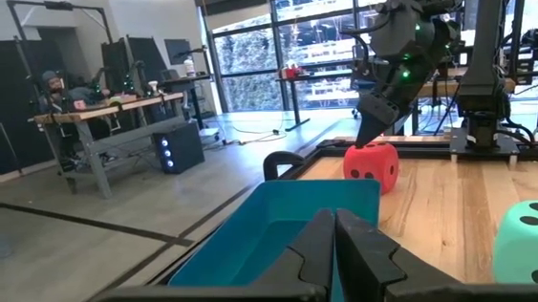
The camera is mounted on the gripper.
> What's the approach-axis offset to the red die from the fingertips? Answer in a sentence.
That'd be 16.2 in.
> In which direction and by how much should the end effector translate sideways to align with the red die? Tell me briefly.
From here, 4.0 in right.
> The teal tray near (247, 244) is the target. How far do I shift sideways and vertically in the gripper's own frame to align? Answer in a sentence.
Go 3.7 in left and 7.5 in down.
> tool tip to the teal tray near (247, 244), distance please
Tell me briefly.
roughly 13.5 in
